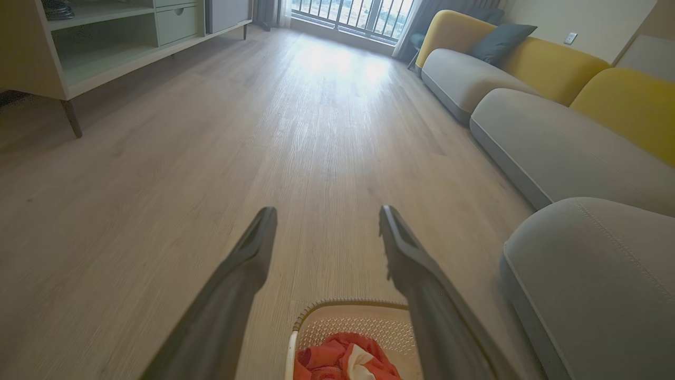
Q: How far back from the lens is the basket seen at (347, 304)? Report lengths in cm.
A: 46.0 cm.
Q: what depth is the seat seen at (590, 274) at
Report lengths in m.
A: 0.485 m.
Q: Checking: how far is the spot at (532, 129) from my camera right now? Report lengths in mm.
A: 1195 mm.
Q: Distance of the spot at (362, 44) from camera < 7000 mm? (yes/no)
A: Yes.
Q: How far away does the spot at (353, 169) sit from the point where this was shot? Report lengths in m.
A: 1.085 m.
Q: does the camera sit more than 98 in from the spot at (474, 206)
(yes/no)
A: No.
